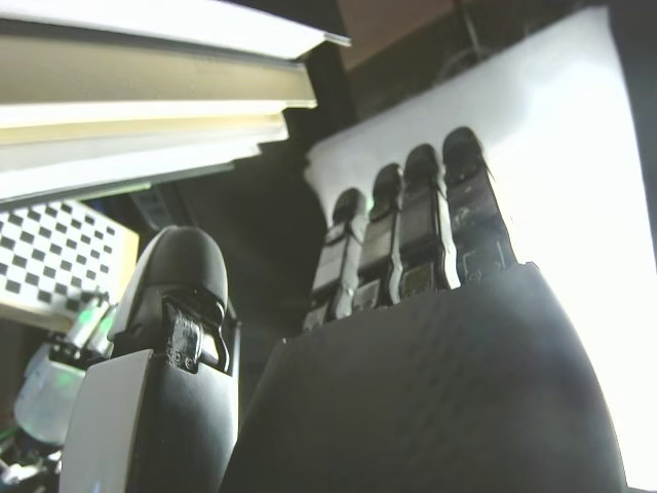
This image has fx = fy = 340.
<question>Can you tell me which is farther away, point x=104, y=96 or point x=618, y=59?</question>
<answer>point x=618, y=59</answer>
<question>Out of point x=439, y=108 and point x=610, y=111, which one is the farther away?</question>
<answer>point x=439, y=108</answer>
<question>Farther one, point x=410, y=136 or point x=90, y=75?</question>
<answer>point x=410, y=136</answer>
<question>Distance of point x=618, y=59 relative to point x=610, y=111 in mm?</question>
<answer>66</answer>
